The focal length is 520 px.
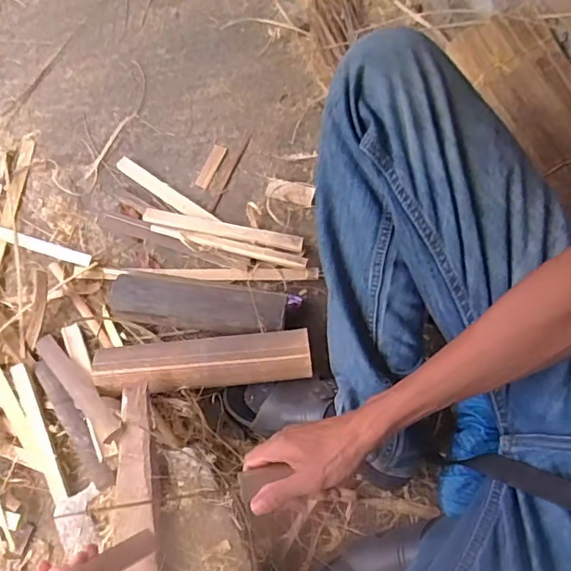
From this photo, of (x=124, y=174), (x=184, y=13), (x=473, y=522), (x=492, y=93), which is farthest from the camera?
(x=184, y=13)

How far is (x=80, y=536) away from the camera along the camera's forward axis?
57.5 centimetres

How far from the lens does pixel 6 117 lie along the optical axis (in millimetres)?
884

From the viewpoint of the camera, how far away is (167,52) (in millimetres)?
921

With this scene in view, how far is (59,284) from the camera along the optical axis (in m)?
0.77

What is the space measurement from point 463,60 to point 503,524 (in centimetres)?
58.7

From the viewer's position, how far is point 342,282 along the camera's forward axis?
1.878 feet

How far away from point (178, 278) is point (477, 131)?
0.43 meters

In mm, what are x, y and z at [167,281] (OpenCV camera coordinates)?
(-165, -1, 731)

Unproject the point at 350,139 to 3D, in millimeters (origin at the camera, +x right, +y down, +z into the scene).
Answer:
(61, -136, 527)

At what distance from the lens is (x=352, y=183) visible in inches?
21.19

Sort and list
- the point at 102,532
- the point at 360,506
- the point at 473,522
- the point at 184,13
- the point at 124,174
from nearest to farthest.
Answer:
1. the point at 473,522
2. the point at 102,532
3. the point at 360,506
4. the point at 124,174
5. the point at 184,13

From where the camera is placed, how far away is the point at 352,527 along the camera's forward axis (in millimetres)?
646

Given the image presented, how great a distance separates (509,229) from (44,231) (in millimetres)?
655

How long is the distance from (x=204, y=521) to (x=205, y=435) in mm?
116

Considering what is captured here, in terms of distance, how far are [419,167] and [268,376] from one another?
31.3 centimetres

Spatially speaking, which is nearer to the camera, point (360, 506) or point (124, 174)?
point (360, 506)

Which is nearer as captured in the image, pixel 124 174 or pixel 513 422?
pixel 513 422

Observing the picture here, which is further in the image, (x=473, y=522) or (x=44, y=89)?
(x=44, y=89)

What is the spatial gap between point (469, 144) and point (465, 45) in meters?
0.33

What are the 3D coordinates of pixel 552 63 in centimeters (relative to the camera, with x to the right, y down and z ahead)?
(34.2, -27.7, 72.7)

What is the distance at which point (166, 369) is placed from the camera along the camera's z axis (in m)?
0.65

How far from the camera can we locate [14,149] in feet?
2.81
